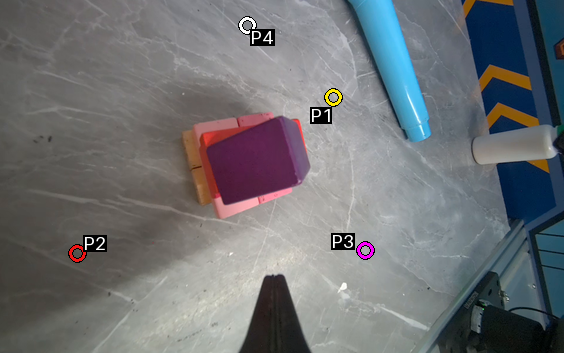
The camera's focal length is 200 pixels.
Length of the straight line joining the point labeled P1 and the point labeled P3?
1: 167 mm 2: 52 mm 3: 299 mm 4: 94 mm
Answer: 1
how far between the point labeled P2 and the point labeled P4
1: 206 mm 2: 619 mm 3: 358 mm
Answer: 1
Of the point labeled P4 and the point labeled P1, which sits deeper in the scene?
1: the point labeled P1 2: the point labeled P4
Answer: 1
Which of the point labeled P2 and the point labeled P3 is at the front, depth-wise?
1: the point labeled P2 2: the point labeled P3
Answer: 1
